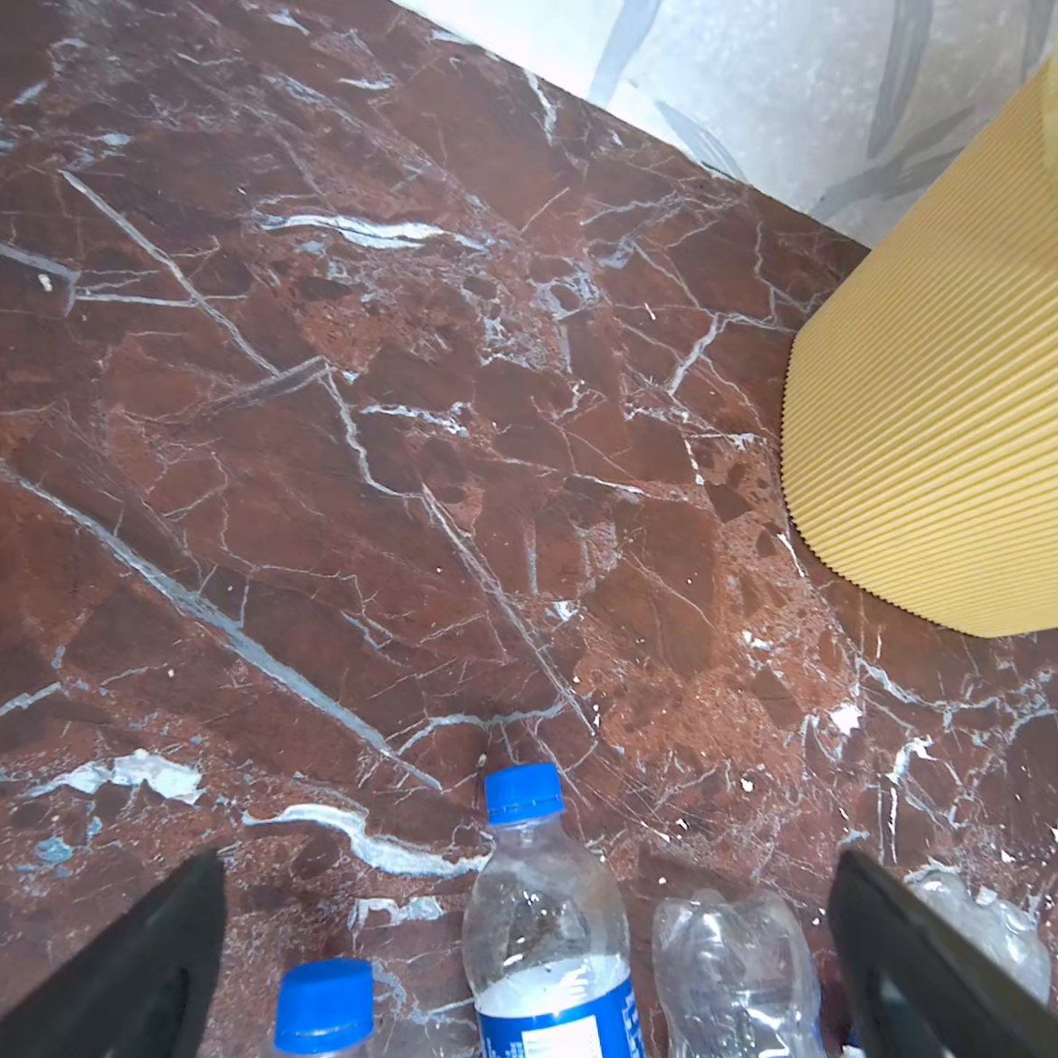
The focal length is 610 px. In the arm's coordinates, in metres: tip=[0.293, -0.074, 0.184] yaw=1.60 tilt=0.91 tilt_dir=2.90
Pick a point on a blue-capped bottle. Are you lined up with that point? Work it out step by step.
Blue-capped bottle: at (543, 934)
Going straight down, the gripper lands at: (377, 852)
Offset right in the picture ≈ 0.050 m
Offset up in the picture ≈ -0.023 m
Picture right, in the arm's axes = (cos(yaw), sin(yaw)) = (cos(1.60), sin(1.60)) = (-0.029, 1.000)
Picture up, in the arm's axes = (-sin(yaw), cos(yaw)) = (-1.000, -0.029)
Move = offset right × picture right + offset up × picture up = 0.050 × (-0.029, 1.000) + (-0.023) × (-1.000, -0.029) = (0.022, 0.051) m
Goal = tip + move = (0.293, -0.074) + (0.022, 0.051) = (0.315, -0.023) m
Length of the move = √(0.022² + 0.051²) = 0.056 m
Lined up (within 0.02 m)? 0.056 ≥ 0.02, so no
